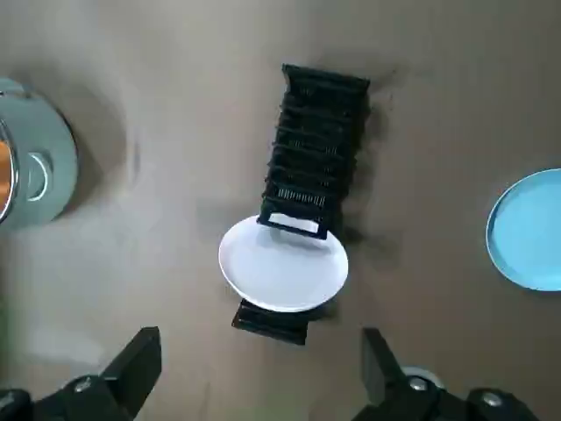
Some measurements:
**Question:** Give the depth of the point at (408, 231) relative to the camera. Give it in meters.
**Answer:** Close to 0.543 m.

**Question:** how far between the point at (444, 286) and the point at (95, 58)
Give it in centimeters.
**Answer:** Looks like 69.2 cm.

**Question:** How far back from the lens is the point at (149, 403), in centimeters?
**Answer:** Close to 67.8 cm.

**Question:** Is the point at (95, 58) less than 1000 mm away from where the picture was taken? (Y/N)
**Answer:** Y.

